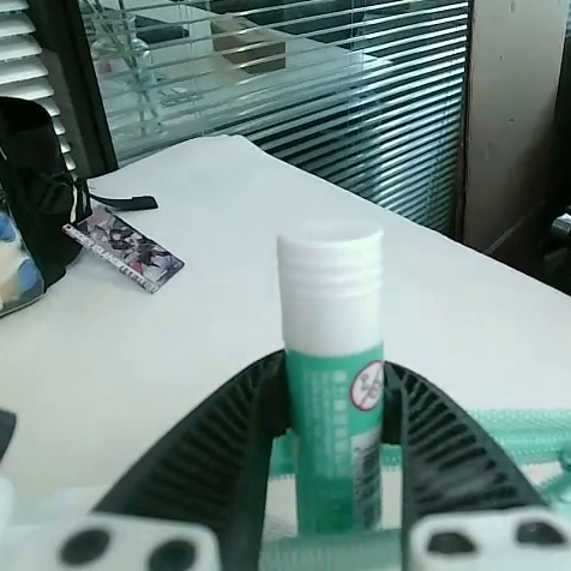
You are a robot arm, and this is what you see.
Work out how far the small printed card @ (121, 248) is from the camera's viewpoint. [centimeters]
51.4 cm

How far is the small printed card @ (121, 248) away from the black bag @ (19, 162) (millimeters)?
112 mm

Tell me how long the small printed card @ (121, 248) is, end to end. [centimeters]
10.1 cm

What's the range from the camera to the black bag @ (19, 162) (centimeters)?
43.8 cm

